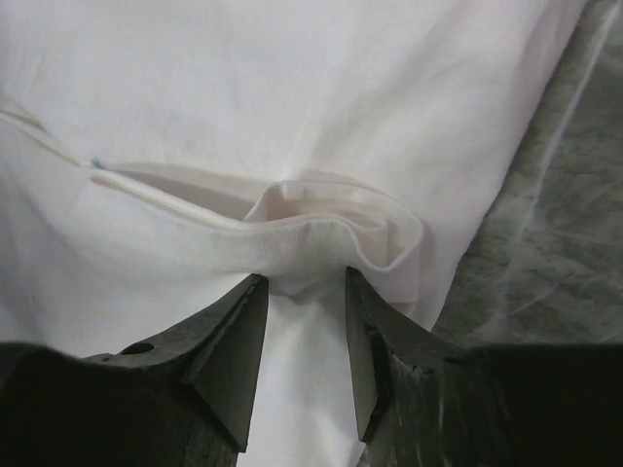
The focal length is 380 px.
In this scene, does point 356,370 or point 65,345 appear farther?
point 65,345

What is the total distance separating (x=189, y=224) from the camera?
0.151 metres

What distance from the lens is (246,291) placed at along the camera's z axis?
11.7 cm

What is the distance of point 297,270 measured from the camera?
14.5 cm

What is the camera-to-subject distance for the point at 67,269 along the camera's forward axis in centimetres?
20.1

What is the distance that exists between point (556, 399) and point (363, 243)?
10.2cm

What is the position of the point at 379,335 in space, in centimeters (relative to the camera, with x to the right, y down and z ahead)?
(1.3, 2.3, 8.4)

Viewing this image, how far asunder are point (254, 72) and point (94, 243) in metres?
0.110

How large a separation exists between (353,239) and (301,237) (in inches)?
0.76

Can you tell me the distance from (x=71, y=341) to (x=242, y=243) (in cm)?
15.0

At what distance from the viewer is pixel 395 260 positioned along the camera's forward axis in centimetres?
13.2

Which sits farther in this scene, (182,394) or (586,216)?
(586,216)

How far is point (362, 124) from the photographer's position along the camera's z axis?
12.8 centimetres

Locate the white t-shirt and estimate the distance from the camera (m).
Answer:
(292,97), 0.136 m

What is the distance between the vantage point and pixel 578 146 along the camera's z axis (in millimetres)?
111

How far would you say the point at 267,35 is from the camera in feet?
0.439

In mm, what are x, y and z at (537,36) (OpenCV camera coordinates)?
(59, -52, 102)

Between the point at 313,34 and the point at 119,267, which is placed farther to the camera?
the point at 119,267
